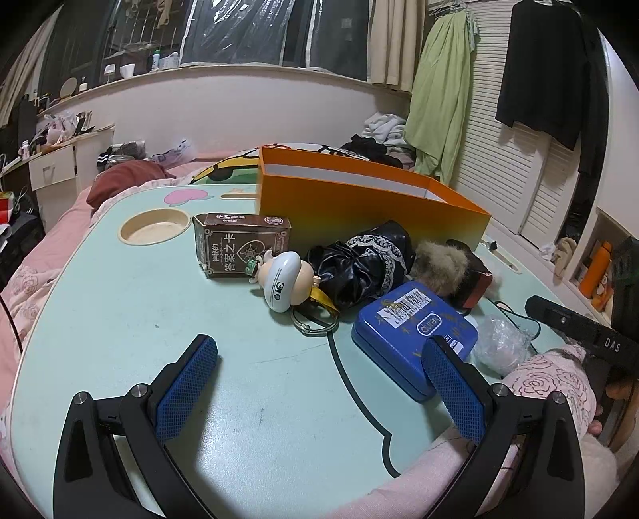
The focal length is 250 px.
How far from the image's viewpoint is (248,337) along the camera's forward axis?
0.427 ft

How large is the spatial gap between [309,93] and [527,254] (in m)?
1.408

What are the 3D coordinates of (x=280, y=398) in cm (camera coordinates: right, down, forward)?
(-1.7, 6.1, 10.4)

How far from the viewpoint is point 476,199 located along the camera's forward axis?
39.49 inches

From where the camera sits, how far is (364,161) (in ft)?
0.941

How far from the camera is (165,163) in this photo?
1053 mm

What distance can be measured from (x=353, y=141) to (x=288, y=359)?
1.376m

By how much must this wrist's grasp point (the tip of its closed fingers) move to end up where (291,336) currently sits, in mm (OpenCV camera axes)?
(-15, 4, 6)

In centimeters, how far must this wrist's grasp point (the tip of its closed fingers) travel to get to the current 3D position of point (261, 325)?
3.4

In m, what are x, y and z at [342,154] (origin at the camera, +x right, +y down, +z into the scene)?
(0.045, -0.209, 0.416)

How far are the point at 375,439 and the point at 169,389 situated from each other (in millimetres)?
89

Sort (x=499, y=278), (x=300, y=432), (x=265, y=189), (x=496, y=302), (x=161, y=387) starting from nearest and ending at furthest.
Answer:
(x=161, y=387) → (x=300, y=432) → (x=265, y=189) → (x=496, y=302) → (x=499, y=278)

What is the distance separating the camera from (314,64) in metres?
1.088

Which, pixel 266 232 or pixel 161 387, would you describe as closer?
pixel 161 387

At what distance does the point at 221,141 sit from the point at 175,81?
1.645 ft

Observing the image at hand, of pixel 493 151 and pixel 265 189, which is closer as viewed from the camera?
pixel 265 189

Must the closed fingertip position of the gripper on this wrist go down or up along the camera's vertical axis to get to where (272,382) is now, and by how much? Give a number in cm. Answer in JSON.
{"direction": "down", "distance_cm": 2.1}

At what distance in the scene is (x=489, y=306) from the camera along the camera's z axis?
0.197 m

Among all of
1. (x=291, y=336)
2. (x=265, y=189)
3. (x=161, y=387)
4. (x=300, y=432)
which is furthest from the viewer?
(x=265, y=189)

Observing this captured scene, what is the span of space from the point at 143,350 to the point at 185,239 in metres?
0.118

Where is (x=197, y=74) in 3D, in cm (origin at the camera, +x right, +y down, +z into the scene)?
(-66.3, -107.8, 92.0)

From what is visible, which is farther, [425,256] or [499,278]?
[499,278]

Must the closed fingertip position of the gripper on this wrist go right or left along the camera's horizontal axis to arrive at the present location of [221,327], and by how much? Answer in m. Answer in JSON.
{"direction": "left", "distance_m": 0.055}

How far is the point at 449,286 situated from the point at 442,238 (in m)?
0.063

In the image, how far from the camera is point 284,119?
124.1 centimetres

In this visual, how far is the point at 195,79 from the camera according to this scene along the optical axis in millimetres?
936

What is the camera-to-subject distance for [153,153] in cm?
109.5
